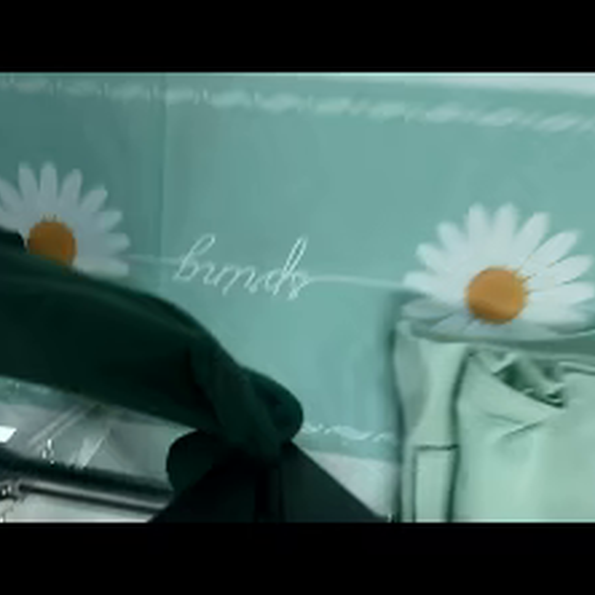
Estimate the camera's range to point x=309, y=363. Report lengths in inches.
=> 17.4 inches.
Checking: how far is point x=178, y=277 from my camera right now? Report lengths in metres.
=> Around 0.440 metres.
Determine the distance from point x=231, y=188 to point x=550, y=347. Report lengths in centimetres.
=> I'd say 23.6 centimetres.
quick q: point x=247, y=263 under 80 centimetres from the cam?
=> Yes.
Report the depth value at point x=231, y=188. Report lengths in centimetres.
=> Roughly 42.6 centimetres from the viewpoint.
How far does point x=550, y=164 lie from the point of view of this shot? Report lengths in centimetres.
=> 40.5 centimetres.
